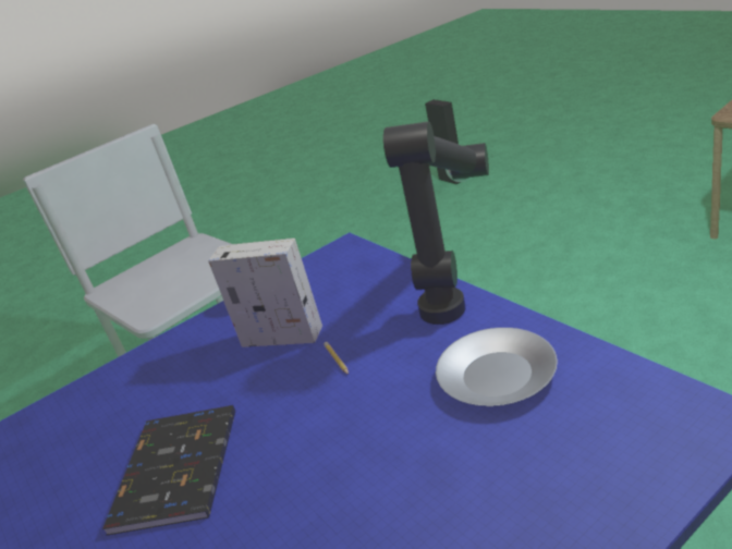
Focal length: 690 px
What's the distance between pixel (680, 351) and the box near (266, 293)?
1.33 m
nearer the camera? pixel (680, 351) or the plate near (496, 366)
the plate near (496, 366)
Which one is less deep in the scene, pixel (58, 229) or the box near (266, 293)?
the box near (266, 293)
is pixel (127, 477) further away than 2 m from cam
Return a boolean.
false
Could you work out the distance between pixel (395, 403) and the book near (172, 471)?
0.37 m
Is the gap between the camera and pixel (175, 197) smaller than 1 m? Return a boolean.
false
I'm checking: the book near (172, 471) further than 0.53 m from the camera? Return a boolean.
true
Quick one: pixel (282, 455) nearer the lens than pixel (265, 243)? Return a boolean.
true
